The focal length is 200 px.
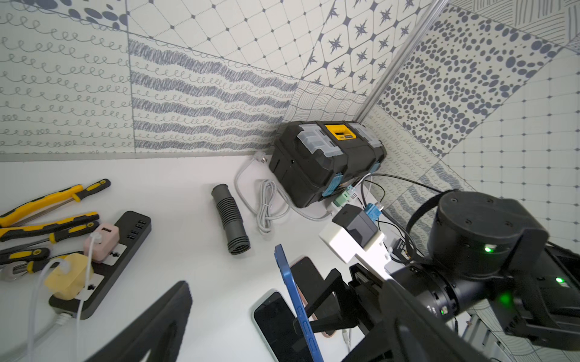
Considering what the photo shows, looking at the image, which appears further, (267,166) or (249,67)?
(267,166)

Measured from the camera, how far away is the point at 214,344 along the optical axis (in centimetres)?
34.0

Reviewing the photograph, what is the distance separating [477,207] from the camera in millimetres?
184

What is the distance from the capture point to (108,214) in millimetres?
404

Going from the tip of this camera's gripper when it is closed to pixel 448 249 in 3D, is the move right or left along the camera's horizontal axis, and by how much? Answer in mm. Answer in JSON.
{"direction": "right", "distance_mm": 151}

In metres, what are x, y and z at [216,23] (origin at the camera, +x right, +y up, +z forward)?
(-0.146, 0.301, 0.427)

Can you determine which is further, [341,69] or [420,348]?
[341,69]

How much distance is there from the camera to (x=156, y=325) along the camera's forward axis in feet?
0.229

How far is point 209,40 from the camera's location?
44.4cm

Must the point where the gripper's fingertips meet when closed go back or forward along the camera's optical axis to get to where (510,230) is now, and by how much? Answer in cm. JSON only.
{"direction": "forward", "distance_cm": 6.5}

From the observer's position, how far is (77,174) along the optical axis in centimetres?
43.1

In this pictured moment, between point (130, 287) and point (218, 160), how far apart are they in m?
0.365

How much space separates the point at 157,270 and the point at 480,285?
1.531 ft

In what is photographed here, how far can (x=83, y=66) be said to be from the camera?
37.7 centimetres

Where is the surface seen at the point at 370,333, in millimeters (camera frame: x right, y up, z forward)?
(78, -136, 188)

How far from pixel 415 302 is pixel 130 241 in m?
0.436

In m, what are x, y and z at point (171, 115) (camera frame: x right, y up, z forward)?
(-0.293, 0.145, 0.519)

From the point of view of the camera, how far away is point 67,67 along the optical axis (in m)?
0.368

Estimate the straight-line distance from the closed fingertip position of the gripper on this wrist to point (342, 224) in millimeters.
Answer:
111

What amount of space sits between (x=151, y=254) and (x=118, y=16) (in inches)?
15.88

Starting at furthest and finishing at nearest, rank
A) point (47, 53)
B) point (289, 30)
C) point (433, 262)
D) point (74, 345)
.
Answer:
point (289, 30)
point (47, 53)
point (74, 345)
point (433, 262)

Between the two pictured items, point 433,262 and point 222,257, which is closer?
point 433,262

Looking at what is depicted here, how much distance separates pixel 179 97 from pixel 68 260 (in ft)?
1.193

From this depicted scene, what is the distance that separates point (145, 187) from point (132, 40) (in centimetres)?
28.1

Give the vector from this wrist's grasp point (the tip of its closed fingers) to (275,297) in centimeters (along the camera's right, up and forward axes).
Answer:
(-2.3, -18.3, 32.3)

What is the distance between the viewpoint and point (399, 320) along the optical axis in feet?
0.284

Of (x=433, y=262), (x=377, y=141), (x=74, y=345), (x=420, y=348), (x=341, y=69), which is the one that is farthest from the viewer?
(x=377, y=141)
